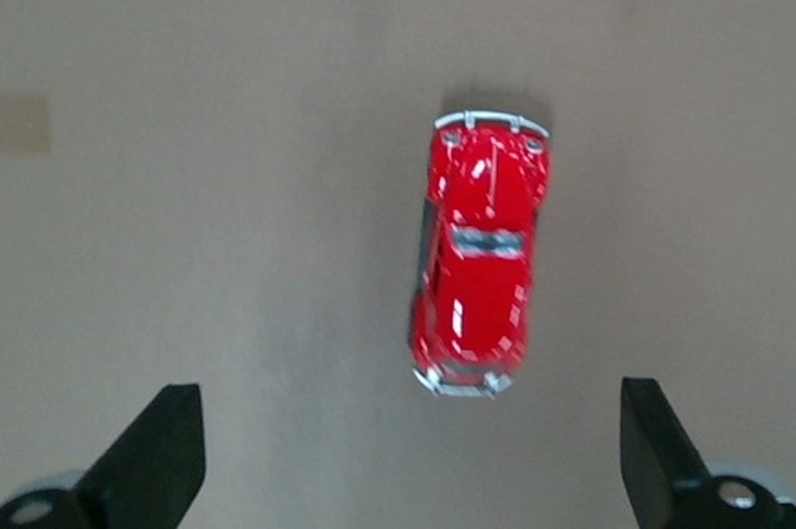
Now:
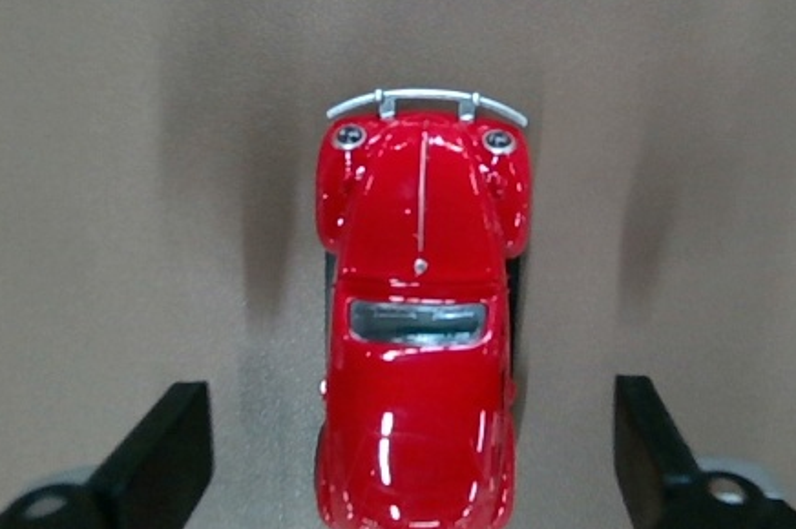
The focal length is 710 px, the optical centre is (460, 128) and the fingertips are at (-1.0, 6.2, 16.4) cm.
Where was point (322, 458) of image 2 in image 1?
[419, 319]
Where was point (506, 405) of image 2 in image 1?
[527, 293]
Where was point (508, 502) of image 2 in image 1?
[522, 353]
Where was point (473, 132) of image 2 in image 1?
[519, 139]
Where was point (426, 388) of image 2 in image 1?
[489, 277]
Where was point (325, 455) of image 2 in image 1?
[423, 317]
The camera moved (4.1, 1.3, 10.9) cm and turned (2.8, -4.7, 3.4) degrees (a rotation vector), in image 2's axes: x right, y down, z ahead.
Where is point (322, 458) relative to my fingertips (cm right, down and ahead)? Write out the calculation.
Match in image 1: (419, 319)
Lens distortion: small
With the camera's turn undone = (419, 319) rotated by (-2.8, 4.7, -3.4) degrees = (490, 357)
Disparity in x = 490 − 322 = 168 px
Pixels from centre = 490 − 460 = 30 px
Depth = (focal length × move right − pixels from centre × move ahead) / disparity = (710 × 4.1 − 30 × 10.9) / 168 = (2911 − 327) / 168 = 2584 / 168 = 15.4 cm
Right of the camera = (x − centre x) × depth / focal length = (322 − 460) × 15.4 / 710 = -3.0 cm
Down from the camera = (y − centre y) × depth / focal length = (458 − 128) × 15.4 / 710 = 7.2 cm
From the fingertips = (right, down, depth) − fingertips = (-3.0, 7.2, 15.4) − (-1.0, 6.2, 16.4) = (-2.0, 1.0, -1.0) cm
Between the fingers? maybe
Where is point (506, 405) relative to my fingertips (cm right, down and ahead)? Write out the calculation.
Match in image 1: (527, 293)
Lens distortion: small
With the camera's turn undone = (527, 293) rotated by (-2.8, 4.7, -3.4) degrees = (599, 326)
Disparity in x = 599 − 506 = 93 px
Pixels from centre = 599 − 460 = 139 px
Depth = (focal length × move right − pixels from centre × move ahead) / disparity = (710 × 4.1 − 139 × 10.9) / 93 = (2911 − 1515.1) / 93 = 1395.9 / 93 = 15.0 cm
Right of the camera = (x − centre x) × depth / focal length = (506 − 460) × 15.0 / 710 = 1.0 cm
Down from the camera = (y − centre y) × depth / focal length = (405 − 128) × 15.0 / 710 = 5.9 cm
From the fingertips = (right, down, depth) − fingertips = (1.0, 5.9, 15.0) − (-1.0, 6.2, 16.4) = (2.0, -0.3, -1.4) cm
Between the fingers? maybe
